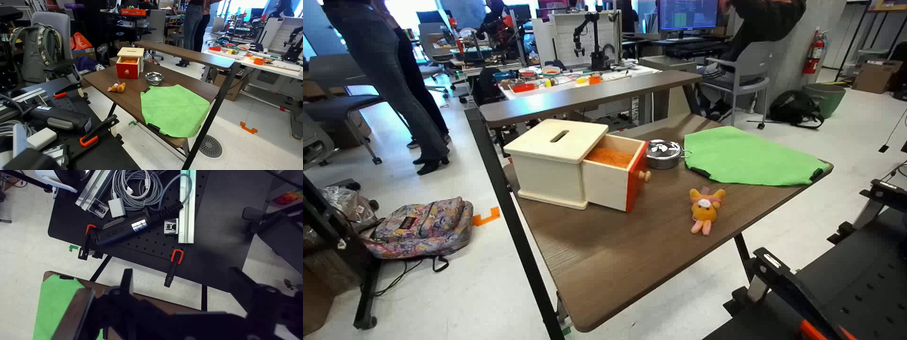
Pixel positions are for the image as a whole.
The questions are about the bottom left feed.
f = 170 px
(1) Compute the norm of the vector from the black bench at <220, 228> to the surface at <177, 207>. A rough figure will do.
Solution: about 12 cm
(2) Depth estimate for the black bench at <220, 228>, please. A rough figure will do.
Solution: about 44 cm
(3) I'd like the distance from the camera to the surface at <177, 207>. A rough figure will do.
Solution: about 42 cm
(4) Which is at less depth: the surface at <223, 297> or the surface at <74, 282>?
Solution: the surface at <74, 282>
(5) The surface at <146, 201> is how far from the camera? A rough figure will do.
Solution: about 46 cm
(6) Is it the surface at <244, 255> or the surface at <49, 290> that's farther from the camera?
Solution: the surface at <49, 290>
